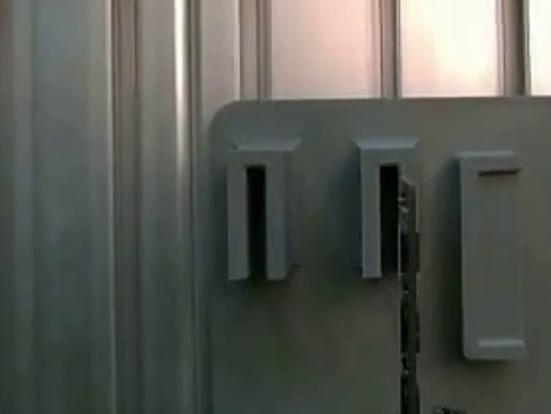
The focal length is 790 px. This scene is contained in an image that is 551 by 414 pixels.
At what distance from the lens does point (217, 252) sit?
240 millimetres

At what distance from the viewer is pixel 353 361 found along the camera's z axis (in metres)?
0.238

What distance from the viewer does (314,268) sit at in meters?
0.236

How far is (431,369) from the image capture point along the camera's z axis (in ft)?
0.771

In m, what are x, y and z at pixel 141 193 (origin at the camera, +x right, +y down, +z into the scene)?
(-0.040, -0.005, 0.245)

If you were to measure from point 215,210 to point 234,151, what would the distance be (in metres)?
0.031

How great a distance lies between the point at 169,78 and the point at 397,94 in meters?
0.070

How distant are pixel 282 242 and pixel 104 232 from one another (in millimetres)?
62

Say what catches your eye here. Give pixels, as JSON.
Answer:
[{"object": "ram", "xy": [407, 296]}]

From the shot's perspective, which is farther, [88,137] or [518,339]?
[88,137]

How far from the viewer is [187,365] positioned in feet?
0.813

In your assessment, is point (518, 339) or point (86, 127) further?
point (86, 127)

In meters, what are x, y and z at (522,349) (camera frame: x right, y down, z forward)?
(0.070, 0.040, 0.221)

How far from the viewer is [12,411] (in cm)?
25.4

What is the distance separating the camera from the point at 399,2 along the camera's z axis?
0.766 feet

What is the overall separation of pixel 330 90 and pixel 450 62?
1.49 inches

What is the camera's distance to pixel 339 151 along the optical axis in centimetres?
23.2
